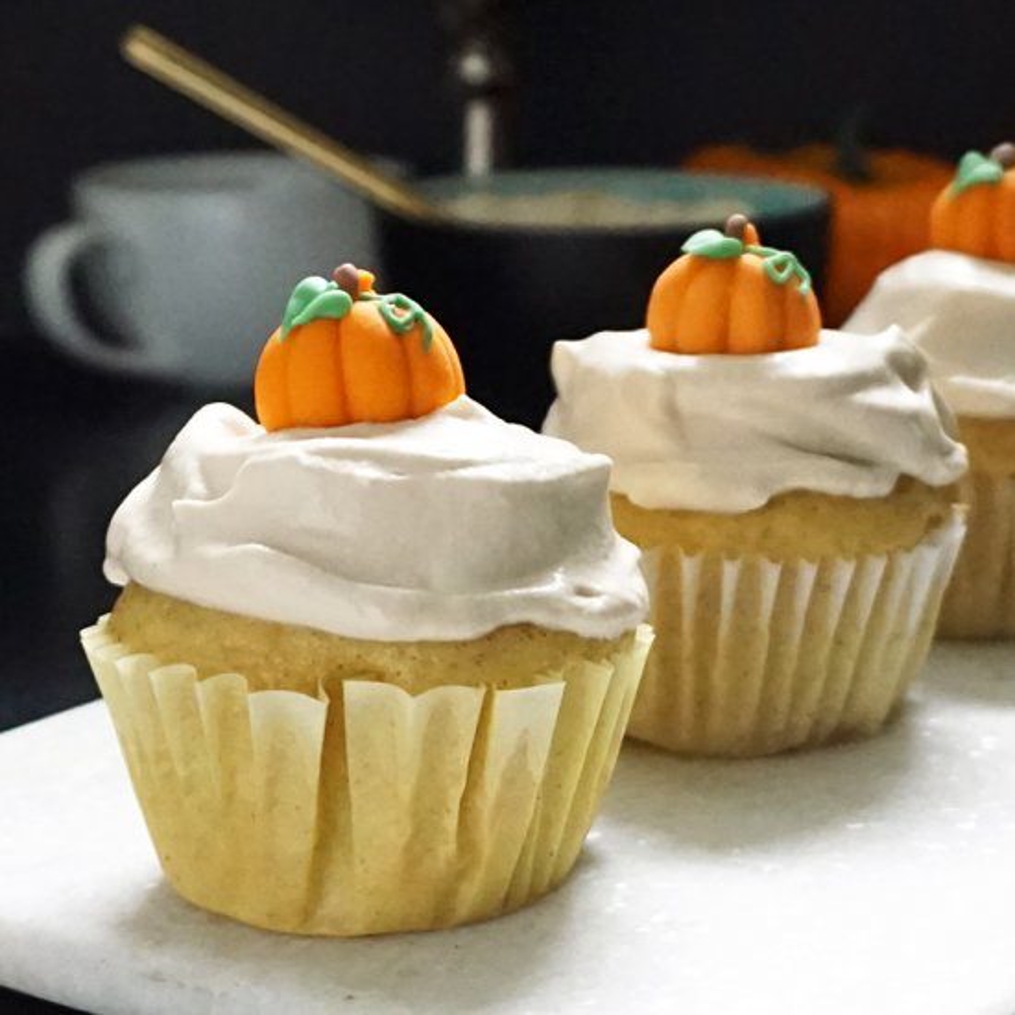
the cupcake at column 366, row 637 - width = 68 mm
dist the cupcake liner at column 364, row 790 to the cupcake at column 366, row 637 = 20 mm
distance camera to the cupcake liner at column 364, row 790 = 424 mm
the cupcake at column 366, row 637 camera distance = 417 mm
